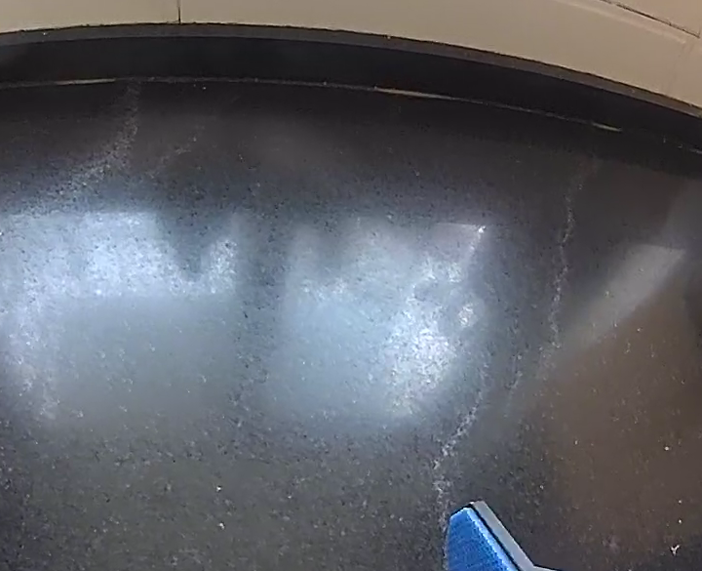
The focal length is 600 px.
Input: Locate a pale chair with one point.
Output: Not visible
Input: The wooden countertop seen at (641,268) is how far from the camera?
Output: Not visible
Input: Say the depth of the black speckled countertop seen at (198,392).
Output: 279 mm
